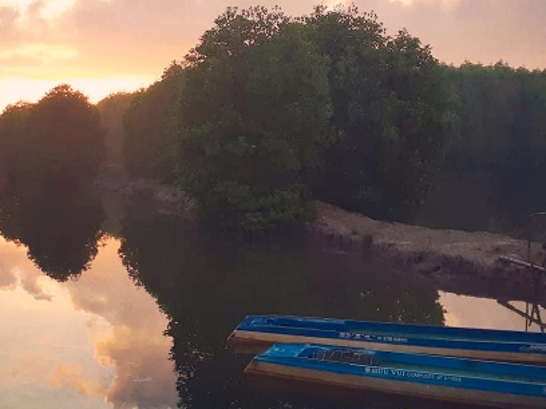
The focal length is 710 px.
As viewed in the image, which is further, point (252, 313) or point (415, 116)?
point (415, 116)

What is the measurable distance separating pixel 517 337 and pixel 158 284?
582 inches

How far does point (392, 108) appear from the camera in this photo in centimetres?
4378

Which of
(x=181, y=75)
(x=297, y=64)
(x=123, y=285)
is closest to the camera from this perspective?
(x=123, y=285)

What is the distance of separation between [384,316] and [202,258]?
43.4 feet

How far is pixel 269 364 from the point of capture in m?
16.7

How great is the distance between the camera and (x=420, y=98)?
4594cm

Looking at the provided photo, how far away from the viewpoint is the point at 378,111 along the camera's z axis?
143 feet

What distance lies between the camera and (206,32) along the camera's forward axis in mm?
41402

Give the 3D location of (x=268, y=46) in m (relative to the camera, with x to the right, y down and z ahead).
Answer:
(-0.29, -9.01, 40.35)

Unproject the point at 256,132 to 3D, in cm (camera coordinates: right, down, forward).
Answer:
(-98, -409, 4036)

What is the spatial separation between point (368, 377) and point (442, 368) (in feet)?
6.02

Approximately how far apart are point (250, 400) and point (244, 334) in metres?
4.01

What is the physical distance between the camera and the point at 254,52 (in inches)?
1607

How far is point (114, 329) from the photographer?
70.1ft

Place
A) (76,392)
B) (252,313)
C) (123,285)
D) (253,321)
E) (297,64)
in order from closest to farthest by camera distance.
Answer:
(76,392) → (253,321) → (252,313) → (123,285) → (297,64)

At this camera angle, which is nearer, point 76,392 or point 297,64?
point 76,392

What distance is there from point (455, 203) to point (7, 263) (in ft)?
148

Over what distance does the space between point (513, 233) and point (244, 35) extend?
2058 cm

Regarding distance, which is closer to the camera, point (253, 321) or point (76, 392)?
point (76, 392)

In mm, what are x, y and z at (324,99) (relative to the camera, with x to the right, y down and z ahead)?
(2939, -6052, 41048)

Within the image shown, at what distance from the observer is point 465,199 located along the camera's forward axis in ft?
231

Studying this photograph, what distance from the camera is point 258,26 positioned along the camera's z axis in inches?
1648
